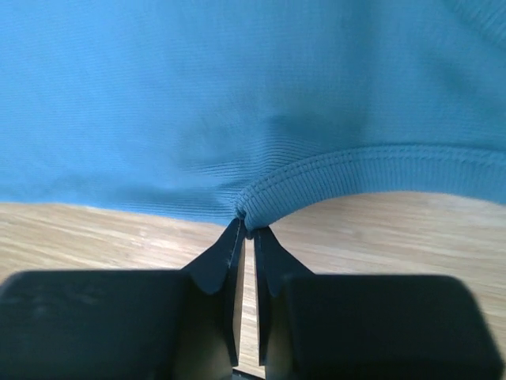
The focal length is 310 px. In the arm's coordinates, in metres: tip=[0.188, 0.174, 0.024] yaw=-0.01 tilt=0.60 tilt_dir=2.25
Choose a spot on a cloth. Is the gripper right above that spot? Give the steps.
Cloth: at (195, 110)
Spot straight below the gripper: (248, 227)
Offset right in the image ~ -0.035 m
Offset up in the image ~ 0.051 m
Image right, in the arm's axes = (cos(yaw), sin(yaw)) = (cos(-0.01), sin(-0.01)) = (1.000, -0.010)
Image up, in the arm's axes = (-sin(yaw), cos(yaw)) = (0.010, 1.000)
Move = offset right * image right + offset up * image up = -0.035 * (1.000, -0.010) + 0.051 * (0.010, 1.000) = (-0.034, 0.051) m
Goal = tip + move = (0.188, 0.174) + (-0.034, 0.051) = (0.154, 0.225) m
Distance to move = sqrt((-0.034)**2 + 0.051**2) = 0.061 m
Lined up (within 0.02 m)? 0.061 >= 0.02, so no
